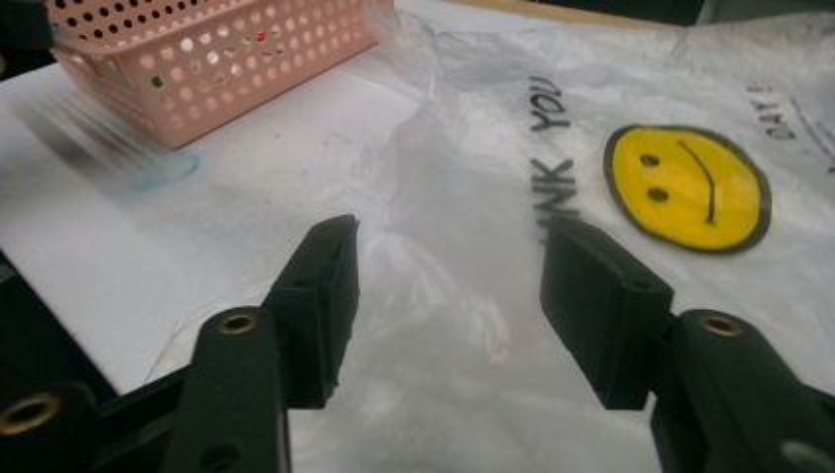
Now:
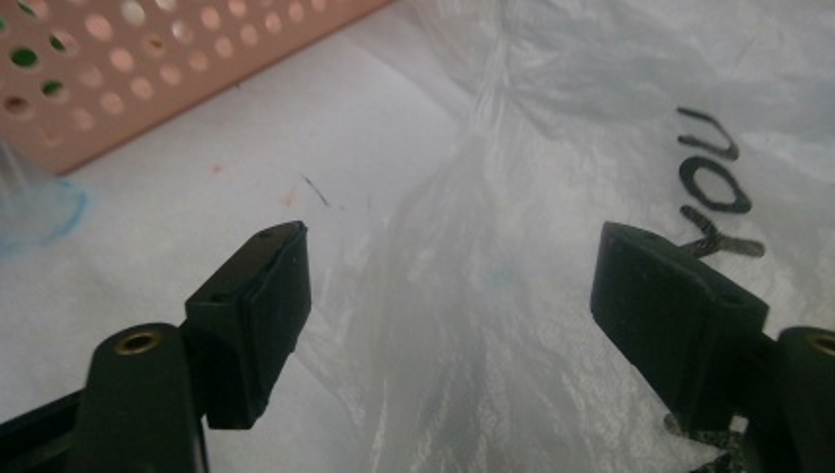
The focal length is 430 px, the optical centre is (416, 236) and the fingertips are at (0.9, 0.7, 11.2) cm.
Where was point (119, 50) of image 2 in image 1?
[202, 80]
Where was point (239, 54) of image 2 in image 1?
[279, 78]
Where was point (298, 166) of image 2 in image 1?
[328, 128]
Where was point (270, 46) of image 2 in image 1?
[296, 74]
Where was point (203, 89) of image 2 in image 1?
[258, 100]
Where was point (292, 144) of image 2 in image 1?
[321, 120]
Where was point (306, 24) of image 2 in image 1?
[316, 61]
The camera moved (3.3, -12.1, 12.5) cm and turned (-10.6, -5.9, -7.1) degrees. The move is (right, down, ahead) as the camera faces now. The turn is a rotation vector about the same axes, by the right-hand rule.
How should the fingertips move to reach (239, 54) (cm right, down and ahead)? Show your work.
Match in image 1: (279, 78)
Lens distortion: small
With the camera's turn undone = (279, 78) rotated by (10.6, 5.9, 7.1) degrees = (343, -29)
Parallax in x = 343 − 239 = 104 px
Pixels from centre = 343 − 416 = -73 px
Depth = (focal length × move right − pixels from centre × move ahead) ÷ parallax = (430 × 3.3 − (-73) × 12.5) ÷ 104 = (1419 − (-912.5)) ÷ 104 = 2331.5 ÷ 104 = 22.4 cm
Right of the camera = (x − centre x) × depth ÷ focal length = (239 − 416) × 22.4 ÷ 430 = -9.2 cm
Down from the camera = (y − centre y) × depth ÷ focal length = (54 − 236) × 22.4 ÷ 430 = -9.5 cm
Offset = (right, down, depth) − fingertips = (-9.2, -9.5, 22.4) − (0.9, 0.7, 11.2) = (-10.1, -10.2, 11.2) cm
Between the fingers? no
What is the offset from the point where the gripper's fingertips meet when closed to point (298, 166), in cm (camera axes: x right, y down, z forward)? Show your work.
Match in image 1: (328, 128)
Lens distortion: small
With the camera's turn undone = (328, 128) rotated by (10.6, 5.9, 7.1) degrees = (389, 33)
Parallax in y = 33 − 166 = -133 px
Pixels from centre = 33 − 236 = -203 px
Depth = (focal length × move down − pixels from centre × move ahead) ÷ parallax = (430 × (-12.1) − (-203) × 12.5) ÷ (-133) = (-5203 − (-2537.5)) ÷ (-133) = -2665.5 ÷ (-133) = 20.0 cm
Right of the camera = (x − centre x) × depth ÷ focal length = (298 − 416) × 20.0 ÷ 430 = -5.5 cm
Down from the camera = (y − centre y) × depth ÷ focal length = (166 − 236) × 20.0 ÷ 430 = -3.3 cm
Offset = (right, down, depth) − fingertips = (-5.5, -3.3, 20.0) − (0.9, 0.7, 11.2) = (-6.4, -4.0, 8.8) cm
Between the fingers? no
